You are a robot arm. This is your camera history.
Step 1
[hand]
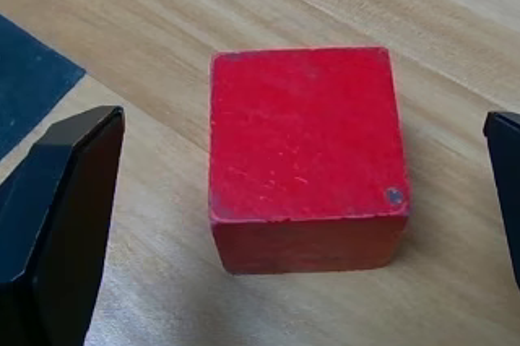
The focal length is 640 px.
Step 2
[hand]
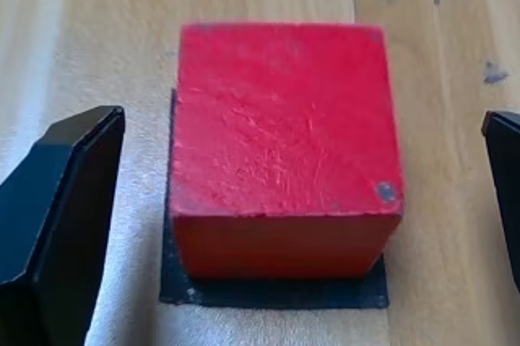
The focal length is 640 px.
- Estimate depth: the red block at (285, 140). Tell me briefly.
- That's 11.2 centimetres.
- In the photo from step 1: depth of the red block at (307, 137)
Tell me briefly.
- Roughly 12.9 centimetres from the viewpoint.
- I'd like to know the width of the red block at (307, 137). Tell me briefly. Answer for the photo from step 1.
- Approximately 3.8 centimetres.
